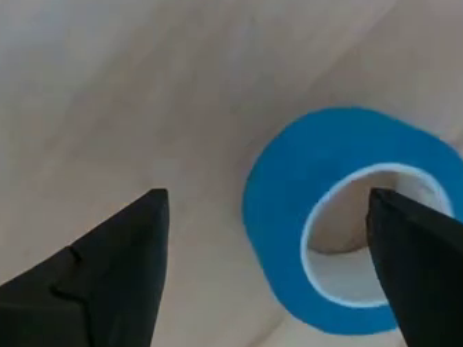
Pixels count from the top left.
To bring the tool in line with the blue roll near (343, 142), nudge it right.
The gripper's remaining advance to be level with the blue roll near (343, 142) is 16 mm.
